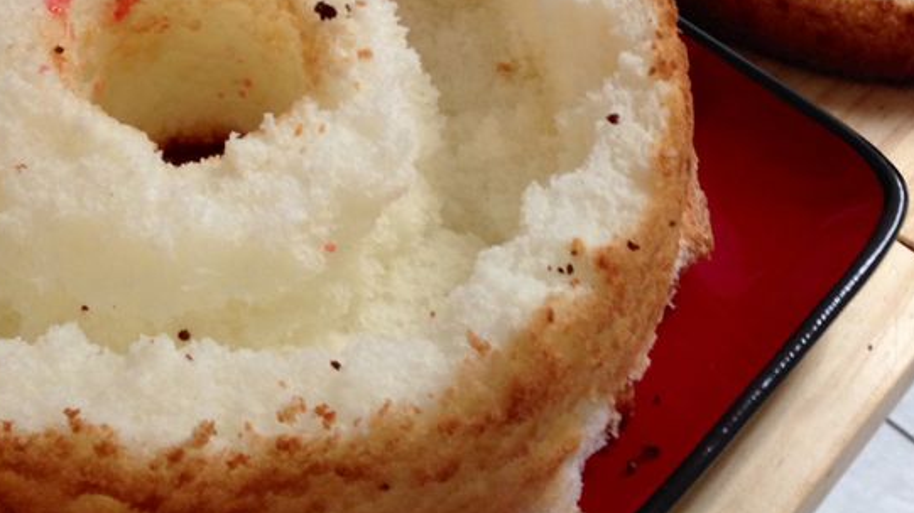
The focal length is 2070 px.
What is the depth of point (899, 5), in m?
0.691
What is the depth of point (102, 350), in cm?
52.1
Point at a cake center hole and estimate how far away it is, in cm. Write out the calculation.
Location: (200, 37)
Edge pixels: (78, 48), (321, 27)
Size in the image = sqrt((321 - 78)**2 + (48 - 27)**2) = 244 px
Physical size ~ 6.9 cm
Distance = focal length * physical size / size in the image = 2070 * 6.9 / 244 = 58.5 cm
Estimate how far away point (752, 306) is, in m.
0.613
